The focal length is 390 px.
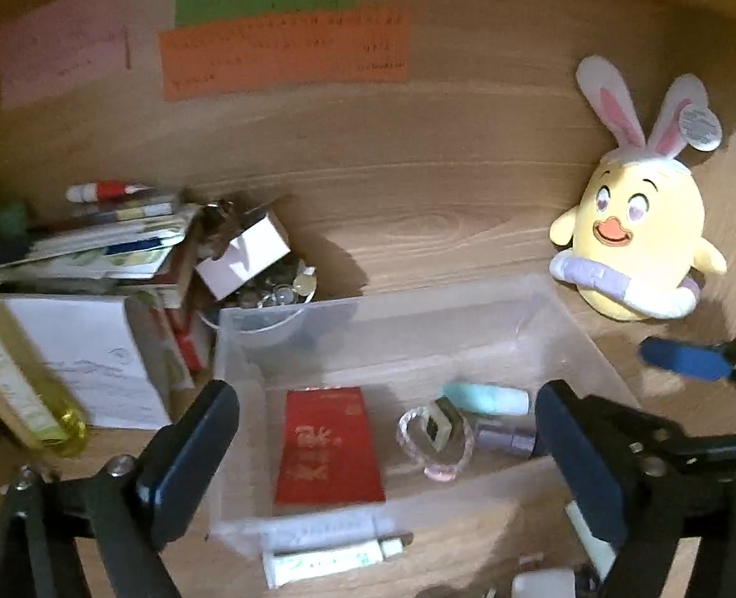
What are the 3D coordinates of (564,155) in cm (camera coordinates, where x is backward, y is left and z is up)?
(-37.2, -21.7, 15.7)

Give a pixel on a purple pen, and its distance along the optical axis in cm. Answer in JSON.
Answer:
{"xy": [506, 438], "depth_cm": 25.1}

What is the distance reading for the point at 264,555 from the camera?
199 millimetres

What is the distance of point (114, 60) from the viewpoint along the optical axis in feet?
0.745

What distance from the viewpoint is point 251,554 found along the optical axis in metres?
0.193

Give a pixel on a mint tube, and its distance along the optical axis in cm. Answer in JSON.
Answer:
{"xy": [487, 397], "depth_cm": 28.3}

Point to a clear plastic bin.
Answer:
(286, 324)

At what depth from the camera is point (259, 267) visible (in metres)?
0.298

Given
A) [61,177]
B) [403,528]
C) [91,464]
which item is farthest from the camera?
[61,177]

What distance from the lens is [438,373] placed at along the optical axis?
32.7 centimetres

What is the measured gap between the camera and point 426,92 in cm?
30.9

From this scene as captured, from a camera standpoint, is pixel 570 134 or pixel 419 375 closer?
pixel 419 375

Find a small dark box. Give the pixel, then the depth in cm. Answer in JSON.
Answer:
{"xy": [439, 438], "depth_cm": 25.6}

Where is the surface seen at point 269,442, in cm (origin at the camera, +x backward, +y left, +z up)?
(-27.5, 7.5, -10.8)

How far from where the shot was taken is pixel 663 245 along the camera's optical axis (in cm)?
28.4

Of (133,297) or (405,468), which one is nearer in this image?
(133,297)

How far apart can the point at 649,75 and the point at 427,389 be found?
0.437m

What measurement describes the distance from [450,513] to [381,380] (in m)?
0.134

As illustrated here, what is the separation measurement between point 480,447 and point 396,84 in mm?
301

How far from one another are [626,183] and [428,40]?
0.228 metres

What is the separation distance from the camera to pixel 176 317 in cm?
27.3

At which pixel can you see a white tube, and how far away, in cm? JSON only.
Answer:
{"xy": [334, 559], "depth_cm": 19.7}

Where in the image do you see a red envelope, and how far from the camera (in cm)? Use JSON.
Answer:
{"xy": [328, 454], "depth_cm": 21.3}
